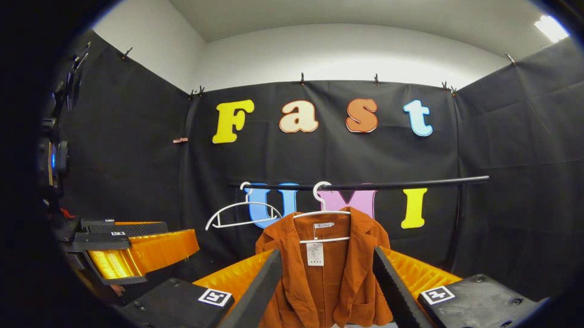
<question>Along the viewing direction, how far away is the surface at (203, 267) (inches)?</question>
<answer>40.1in</answer>
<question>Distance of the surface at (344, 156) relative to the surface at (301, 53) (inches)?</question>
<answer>52.4in</answer>
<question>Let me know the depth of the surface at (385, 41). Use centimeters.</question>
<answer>149.1cm</answer>
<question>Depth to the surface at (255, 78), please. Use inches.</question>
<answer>63.7in</answer>
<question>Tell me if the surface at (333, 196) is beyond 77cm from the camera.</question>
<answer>yep</answer>
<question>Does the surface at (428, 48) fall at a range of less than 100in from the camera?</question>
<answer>yep</answer>
